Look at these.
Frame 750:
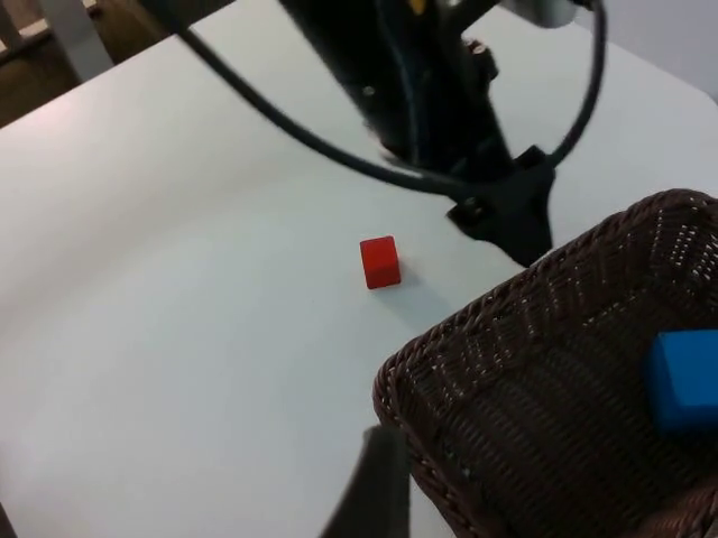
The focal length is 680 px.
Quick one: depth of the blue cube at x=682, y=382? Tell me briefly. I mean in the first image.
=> About 0.422 meters.
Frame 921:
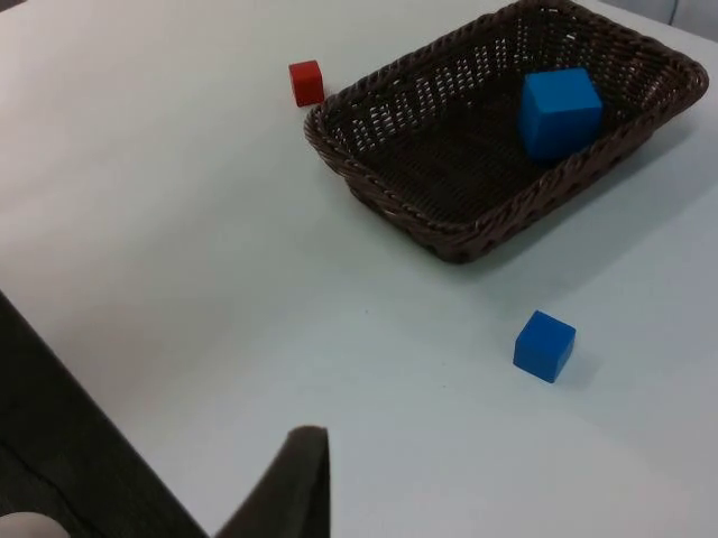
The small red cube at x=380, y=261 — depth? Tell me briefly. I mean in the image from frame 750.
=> Its depth is about 0.542 meters.
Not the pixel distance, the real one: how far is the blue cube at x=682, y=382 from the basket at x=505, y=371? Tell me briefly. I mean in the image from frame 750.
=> Somewhere around 0.117 meters.
